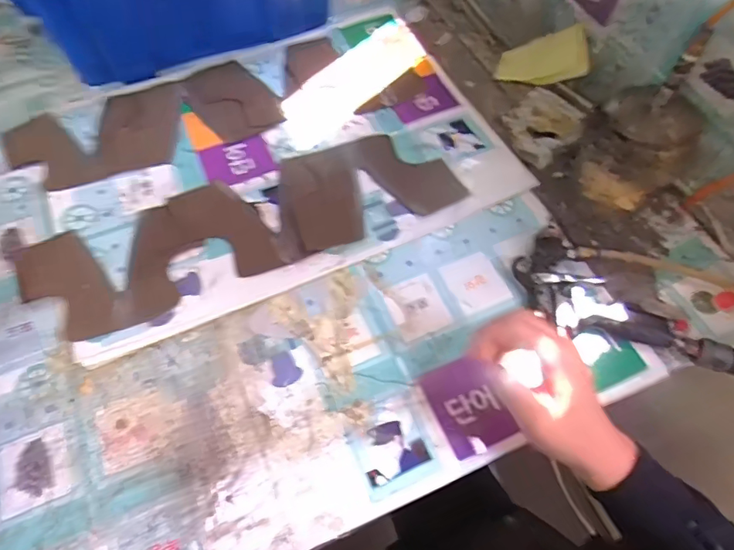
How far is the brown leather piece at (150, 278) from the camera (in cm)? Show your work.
Endpoints: (22, 301), (289, 212)
True size ≈ 30.6 cm
Size in pixels = sqrt((289 - 22)^2 + (301 - 212)^2) = 281 px
Focal length ≈ 500 px
Depth = focal length * true size / size in pixels = 500 * 30.6 / 281 = 54.4 cm
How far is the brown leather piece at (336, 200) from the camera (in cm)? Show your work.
Endpoints: (278, 239), (464, 185)
True size ≈ 22.8 cm
Size in pixels = sqrt((464 - 278)^2 + (239 - 185)^2) = 194 px
Depth = focal length * true size / size in pixels = 500 * 22.8 / 194 = 58.8 cm
